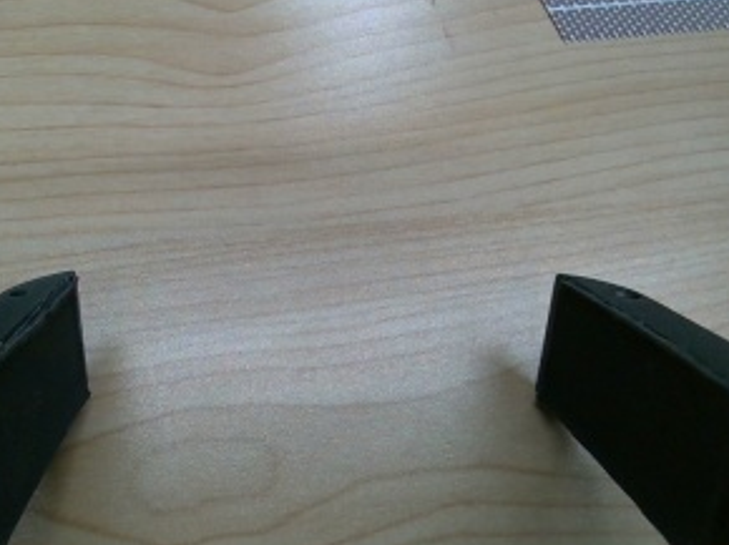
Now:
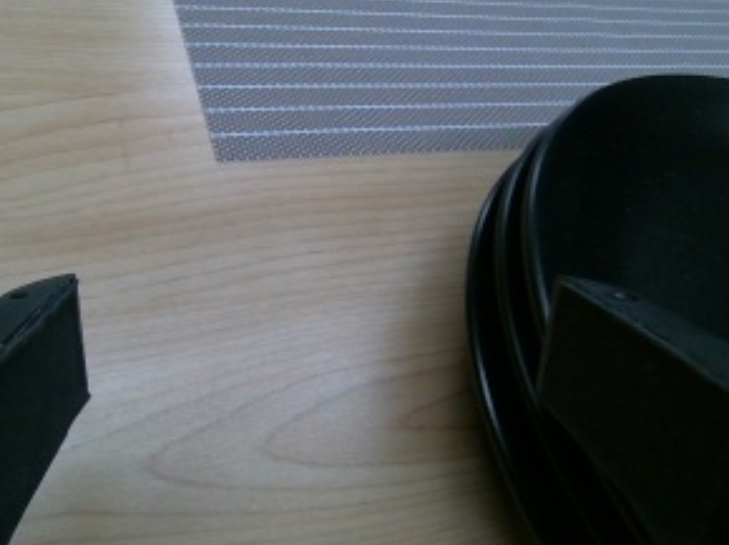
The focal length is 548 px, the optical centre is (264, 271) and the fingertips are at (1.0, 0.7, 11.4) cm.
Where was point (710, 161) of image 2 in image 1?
out of view
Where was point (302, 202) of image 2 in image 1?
[689, 86]
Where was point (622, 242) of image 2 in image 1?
out of view
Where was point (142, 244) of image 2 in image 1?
[493, 139]
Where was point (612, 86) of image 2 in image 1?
out of view
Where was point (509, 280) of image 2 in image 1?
out of view
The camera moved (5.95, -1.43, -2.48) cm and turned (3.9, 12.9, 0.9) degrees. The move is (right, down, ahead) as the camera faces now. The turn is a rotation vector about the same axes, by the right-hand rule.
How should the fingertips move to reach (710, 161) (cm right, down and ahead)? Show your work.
In image 1: out of view, so can't triangulate
Depth by eye: about 18.4 cm
Right of the camera: about 15.2 cm
Down from the camera: about -3.7 cm
Offset = (right, down, depth) - fingertips = (15.2, -3.7, 18.4) - (1.0, 0.7, 11.4) = (14.2, -4.4, 7.0) cm
Between the fingers? no
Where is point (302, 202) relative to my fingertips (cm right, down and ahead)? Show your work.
In image 1: (689, 86)
Lens distortion: small
Without the rotation = (689, 86) rotated by (-3.9, -12.9, -0.9) degrees = (511, 143)
Parallax in x = 511 - 302 = 209 px
Pixels from centre = 511 - 264 = 247 px
Depth = (focal length * move right - pixels from centre * move ahead) / parallax = (548 * 5.95 - 247 * (-2.48)) / 209 = (3260.6 - (-612.56)) / 209 = 3873.16 / 209 = 18.5 cm
Right of the camera = (x - centre x) * depth / focal length = (302 - 264) * 18.5 / 548 = 1.3 cm
Down from the camera = (y - centre y) * depth / focal length = (202 - 271) * 18.5 / 548 = -2.3 cm
Offset = (right, down, depth) - fingertips = (1.3, -2.3, 18.5) - (1.0, 0.7, 11.4) = (0.3, -3.0, 7.1) cm
Between the fingers? no
